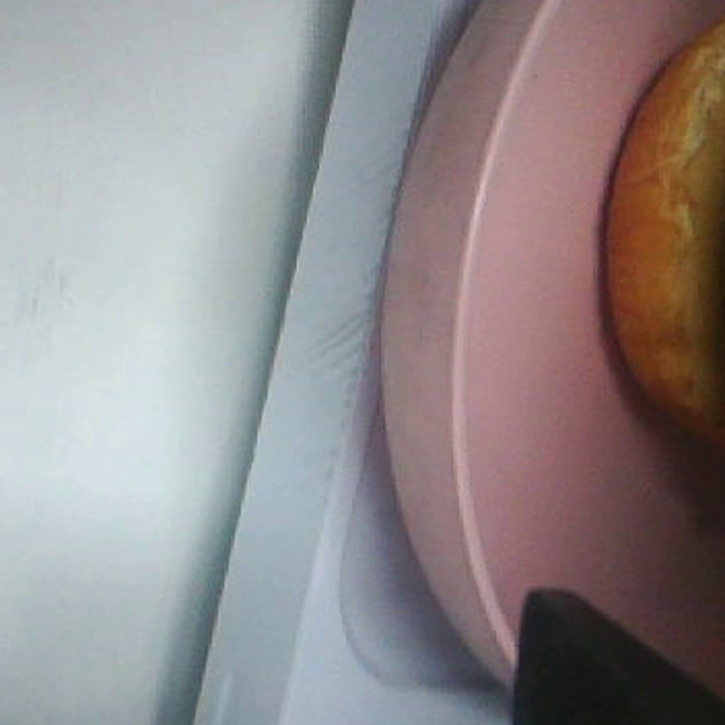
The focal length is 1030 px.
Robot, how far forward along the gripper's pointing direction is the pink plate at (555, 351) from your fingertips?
About 13.6cm, forward only.
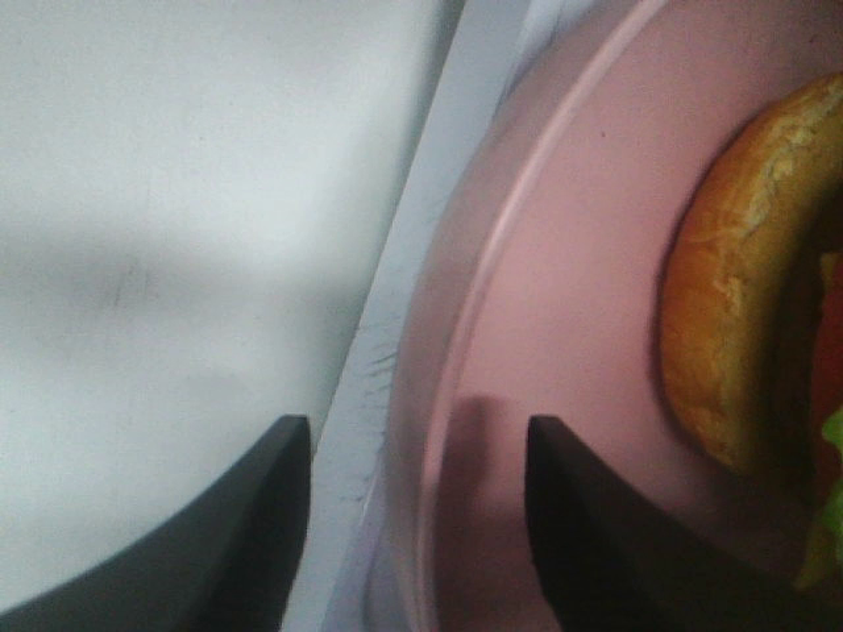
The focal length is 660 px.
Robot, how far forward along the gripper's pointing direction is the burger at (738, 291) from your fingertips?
About 5.2cm, forward only.
